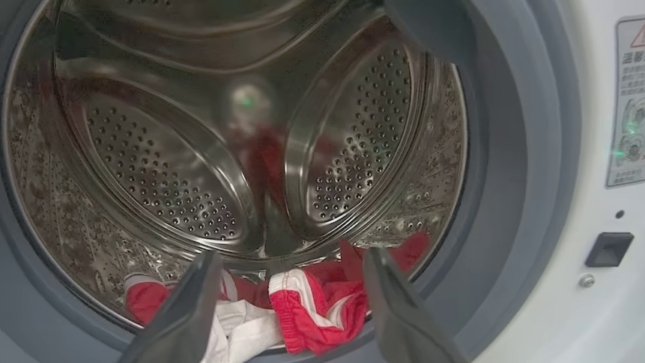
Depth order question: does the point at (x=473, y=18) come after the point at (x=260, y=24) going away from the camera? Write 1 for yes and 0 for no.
0
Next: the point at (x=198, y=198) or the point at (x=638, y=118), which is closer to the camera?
the point at (x=638, y=118)
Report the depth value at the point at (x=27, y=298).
around 8 inches
